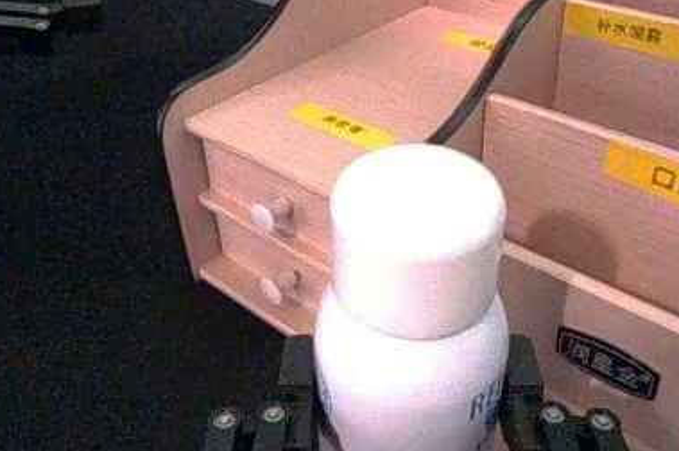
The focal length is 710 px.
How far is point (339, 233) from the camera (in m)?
0.126
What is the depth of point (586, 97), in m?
0.302
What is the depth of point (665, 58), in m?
0.272
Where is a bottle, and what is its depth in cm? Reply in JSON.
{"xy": [409, 344], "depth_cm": 12.9}
